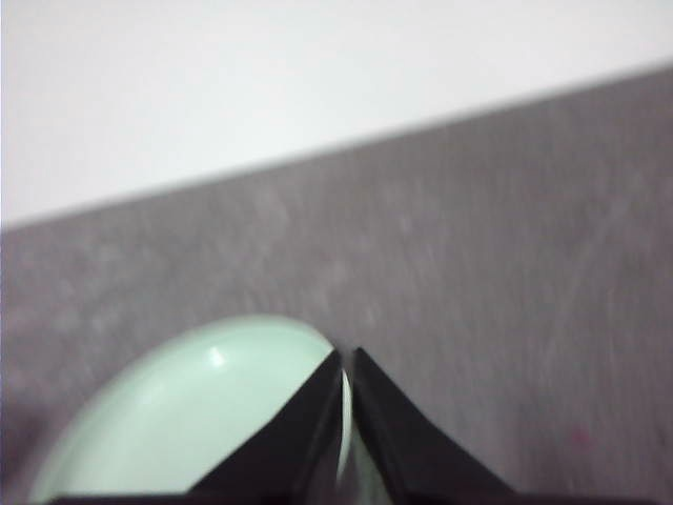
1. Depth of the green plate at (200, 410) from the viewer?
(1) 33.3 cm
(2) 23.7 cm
1
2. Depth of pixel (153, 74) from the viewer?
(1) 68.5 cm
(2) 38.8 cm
1
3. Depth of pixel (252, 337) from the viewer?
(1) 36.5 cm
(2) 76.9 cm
1
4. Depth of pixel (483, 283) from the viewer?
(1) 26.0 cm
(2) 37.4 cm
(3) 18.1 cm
2
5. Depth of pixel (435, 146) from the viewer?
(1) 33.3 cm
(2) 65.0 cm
2
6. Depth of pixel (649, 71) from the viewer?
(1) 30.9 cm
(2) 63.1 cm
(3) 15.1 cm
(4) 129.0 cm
2
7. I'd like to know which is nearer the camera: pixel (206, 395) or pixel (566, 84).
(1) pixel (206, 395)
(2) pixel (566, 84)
1
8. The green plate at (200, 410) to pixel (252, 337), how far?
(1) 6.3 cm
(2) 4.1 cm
1
